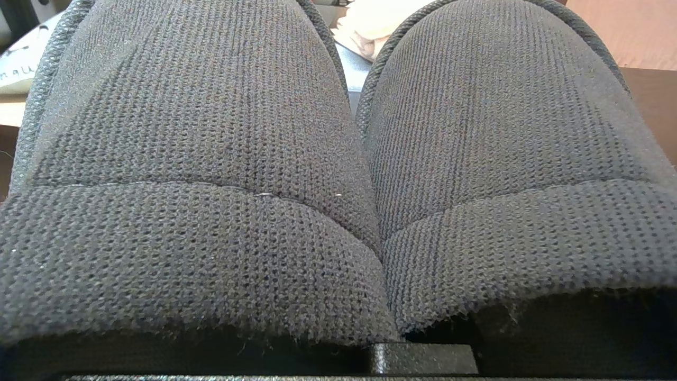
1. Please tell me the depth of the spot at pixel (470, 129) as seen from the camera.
approx. 3.4 inches
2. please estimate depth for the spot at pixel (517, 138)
approx. 3.2 inches
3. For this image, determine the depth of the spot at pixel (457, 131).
approx. 3.4 inches
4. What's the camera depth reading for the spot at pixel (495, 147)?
approx. 3.2 inches
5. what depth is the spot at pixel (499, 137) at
approx. 3.2 inches
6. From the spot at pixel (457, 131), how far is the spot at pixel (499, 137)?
approx. 0.4 inches
